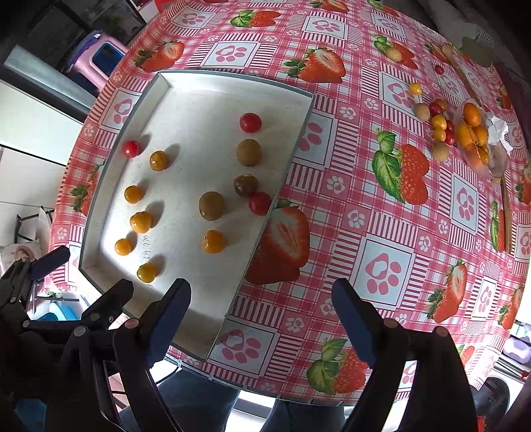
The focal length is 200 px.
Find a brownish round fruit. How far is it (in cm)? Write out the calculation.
Location: (249, 150)
Edges: (236, 152), (262, 152)
Apparent size = 262 - 236 = 26 px
Real size ~ 2.4 cm
Depth = focal length * real size / apparent size = 200 * 2.4 / 26 = 18.5 cm
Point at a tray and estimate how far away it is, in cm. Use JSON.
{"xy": [187, 114], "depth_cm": 21.1}
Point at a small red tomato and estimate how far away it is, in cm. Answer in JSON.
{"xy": [249, 122], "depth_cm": 18.4}
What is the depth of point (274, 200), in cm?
16.2
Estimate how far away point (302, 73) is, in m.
0.202
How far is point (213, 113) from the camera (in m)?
0.208
